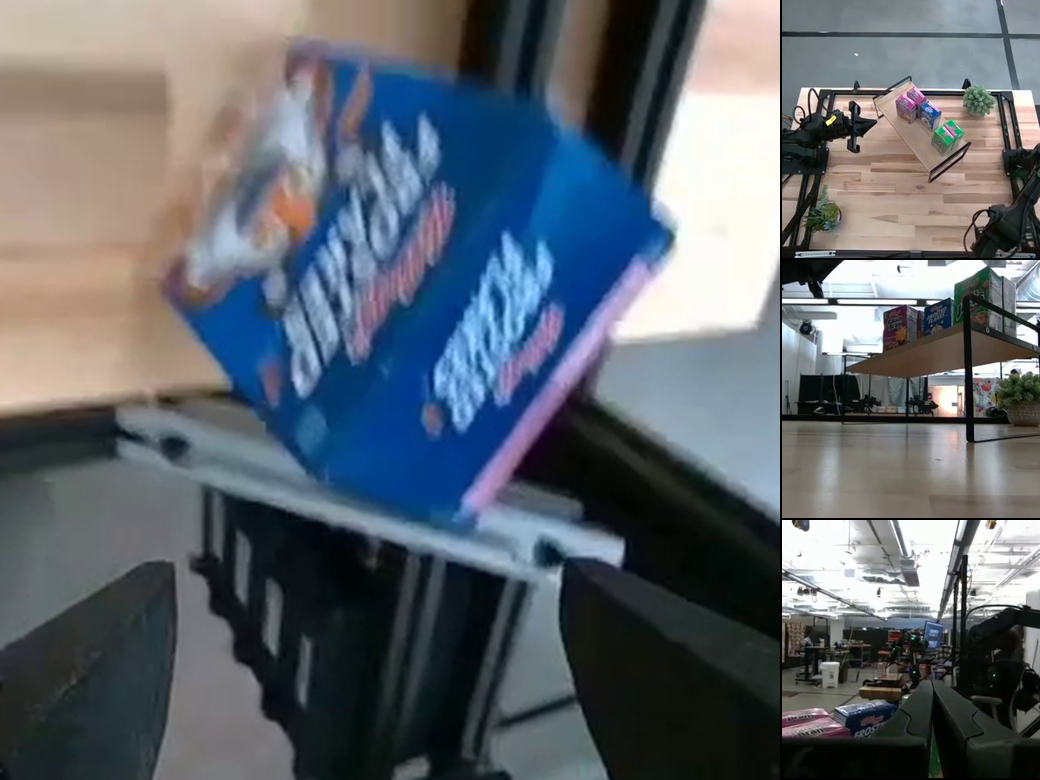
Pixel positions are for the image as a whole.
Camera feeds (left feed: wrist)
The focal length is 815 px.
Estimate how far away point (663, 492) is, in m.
0.201
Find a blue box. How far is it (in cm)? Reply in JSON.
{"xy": [412, 276], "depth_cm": 14.2}
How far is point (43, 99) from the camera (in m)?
0.201
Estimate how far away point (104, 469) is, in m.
0.265
